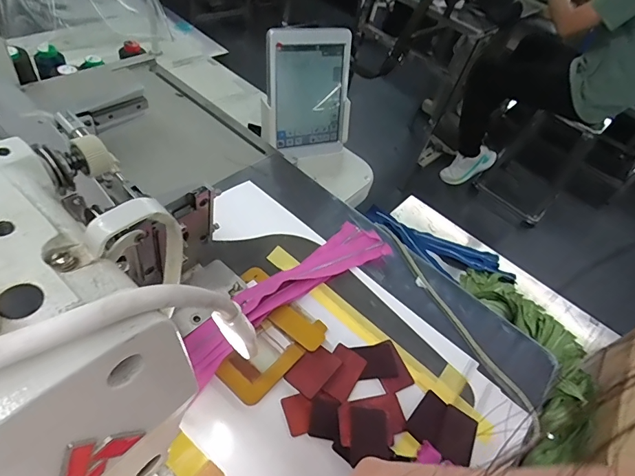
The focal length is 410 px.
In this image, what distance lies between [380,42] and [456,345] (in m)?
1.701

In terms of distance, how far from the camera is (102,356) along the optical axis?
5.12 inches

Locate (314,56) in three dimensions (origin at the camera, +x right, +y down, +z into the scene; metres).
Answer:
(-0.004, -0.301, 0.685)

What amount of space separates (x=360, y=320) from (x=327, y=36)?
47.3 cm

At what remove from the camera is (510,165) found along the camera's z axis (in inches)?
85.53

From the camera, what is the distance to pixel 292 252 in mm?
500

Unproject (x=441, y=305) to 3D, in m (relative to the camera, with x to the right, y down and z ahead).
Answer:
(0.148, 0.081, 0.493)

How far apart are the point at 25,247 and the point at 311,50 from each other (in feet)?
2.039

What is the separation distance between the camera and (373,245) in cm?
52.8

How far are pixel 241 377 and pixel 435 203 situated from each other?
1831 mm

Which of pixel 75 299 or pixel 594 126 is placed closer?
pixel 75 299

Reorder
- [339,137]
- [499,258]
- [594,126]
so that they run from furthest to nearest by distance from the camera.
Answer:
1. [594,126]
2. [499,258]
3. [339,137]

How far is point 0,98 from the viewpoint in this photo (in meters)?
0.493

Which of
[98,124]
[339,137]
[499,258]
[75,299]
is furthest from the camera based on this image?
[499,258]

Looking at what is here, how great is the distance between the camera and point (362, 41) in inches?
77.43

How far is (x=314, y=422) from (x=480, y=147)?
188.6 centimetres

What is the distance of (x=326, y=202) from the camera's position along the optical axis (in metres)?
0.572

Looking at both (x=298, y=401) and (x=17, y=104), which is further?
(x=17, y=104)

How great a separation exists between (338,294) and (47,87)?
0.547 metres

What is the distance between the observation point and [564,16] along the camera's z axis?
1954mm

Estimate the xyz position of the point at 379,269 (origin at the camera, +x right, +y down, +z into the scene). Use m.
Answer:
(0.077, 0.040, 0.514)

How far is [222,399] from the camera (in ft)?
1.221
